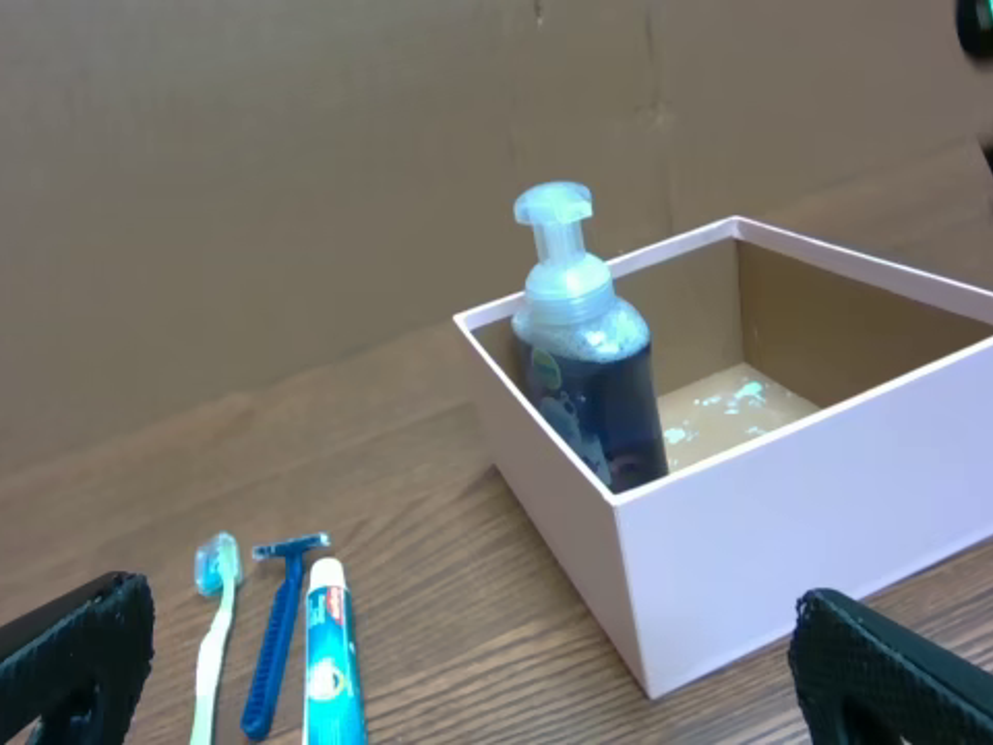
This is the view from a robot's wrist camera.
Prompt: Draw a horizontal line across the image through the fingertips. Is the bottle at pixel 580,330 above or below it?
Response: above

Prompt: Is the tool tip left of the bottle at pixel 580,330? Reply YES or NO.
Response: YES

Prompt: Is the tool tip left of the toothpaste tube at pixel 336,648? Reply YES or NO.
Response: NO

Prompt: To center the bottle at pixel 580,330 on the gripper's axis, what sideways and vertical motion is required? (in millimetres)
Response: right by 47 mm / down by 39 mm

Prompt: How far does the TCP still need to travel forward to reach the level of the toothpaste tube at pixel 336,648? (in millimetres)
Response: about 142 mm

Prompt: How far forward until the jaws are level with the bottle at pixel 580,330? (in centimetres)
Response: about 20.0 cm

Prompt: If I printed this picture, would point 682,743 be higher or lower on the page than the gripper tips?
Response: lower

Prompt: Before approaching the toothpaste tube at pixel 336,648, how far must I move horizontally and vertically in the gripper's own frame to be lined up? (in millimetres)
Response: left by 59 mm / down by 168 mm

